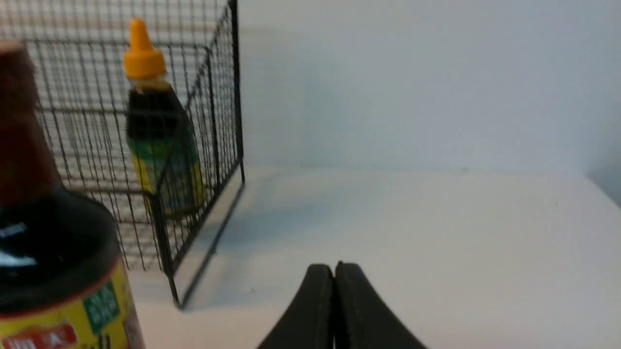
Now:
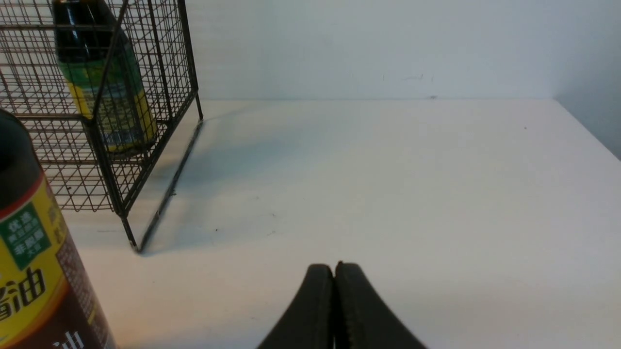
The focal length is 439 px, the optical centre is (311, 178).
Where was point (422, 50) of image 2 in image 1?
[452, 125]
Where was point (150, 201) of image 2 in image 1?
[193, 259]
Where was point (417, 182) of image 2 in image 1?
[442, 255]
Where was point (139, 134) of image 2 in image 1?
[191, 200]
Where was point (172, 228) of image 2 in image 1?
[211, 287]
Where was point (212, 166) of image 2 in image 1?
[250, 228]
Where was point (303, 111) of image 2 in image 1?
[337, 178]
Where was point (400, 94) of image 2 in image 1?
[430, 165]
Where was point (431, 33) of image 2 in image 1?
[460, 111]
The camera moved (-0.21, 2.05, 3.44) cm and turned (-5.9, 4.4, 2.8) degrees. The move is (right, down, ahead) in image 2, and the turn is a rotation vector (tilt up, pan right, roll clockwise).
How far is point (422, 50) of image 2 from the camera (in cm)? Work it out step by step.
Match in image 1: (452, 125)
Lens distortion: small
Corrected for the turn = (452, 125) rotated by (5.9, -4.4, -2.8) degrees = (414, 74)
Parallax in y = 74 - 50 = 24 px
Pixels from centre = 74 - 178 = -104 px
Depth = (focal length · move down - pixels from centre · move ahead) / parallax = (439 · 2.05 - (-104) · 3.44) / 24 = (899.95 - (-357.76)) / 24 = 1257.71 / 24 = 52.4 cm
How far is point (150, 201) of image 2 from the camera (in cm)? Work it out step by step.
Match in image 1: (193, 259)
Lens distortion: small
Corrected for the turn = (193, 259) rotated by (5.9, -4.4, -2.8) degrees = (161, 221)
Parallax in y = 221 - 201 = 20 px
Pixels from centre = 221 - 178 = 43 px
Depth = (focal length · move down - pixels from centre · move ahead) / parallax = (439 · 2.05 - 43 · 3.44) / 20 = (899.95 - 147.92) / 20 = 752.03 / 20 = 37.6 cm
